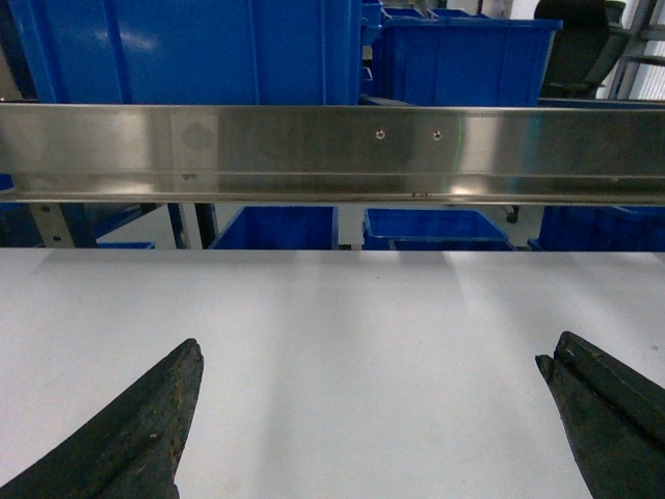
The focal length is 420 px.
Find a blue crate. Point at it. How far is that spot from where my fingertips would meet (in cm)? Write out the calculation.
Where the fingertips would meet: at (379, 354), depth ≈ 10.0 cm
Blue crate: at (94, 51), depth ≈ 39.1 cm
Ahead = object depth - fingertip depth = 39.1 - 10.0 = 29.1 cm
Right of the fingertips ≈ -24.2 cm
Down from the fingertips ≈ -21.7 cm
Distance = sqrt(ahead^2 + right^2 + down^2) = sqrt(29.1^2 + (-24.2)^2 + (-21.7)^2) = 43.6 cm
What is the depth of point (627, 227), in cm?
77.8
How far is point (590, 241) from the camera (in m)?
0.88
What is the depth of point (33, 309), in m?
0.42
